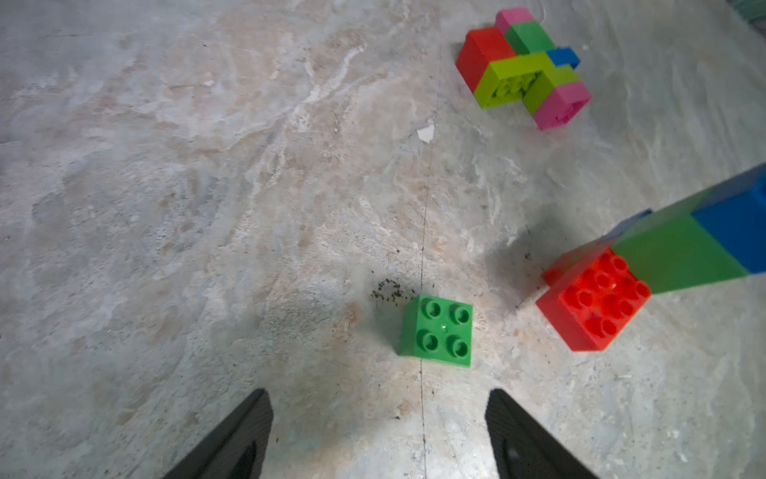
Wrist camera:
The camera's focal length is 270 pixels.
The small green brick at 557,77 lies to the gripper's right.
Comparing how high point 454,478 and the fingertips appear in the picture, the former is lower.
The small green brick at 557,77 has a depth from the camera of 24.4 centimetres.
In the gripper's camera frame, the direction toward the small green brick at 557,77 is up.
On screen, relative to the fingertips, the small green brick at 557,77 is higher.
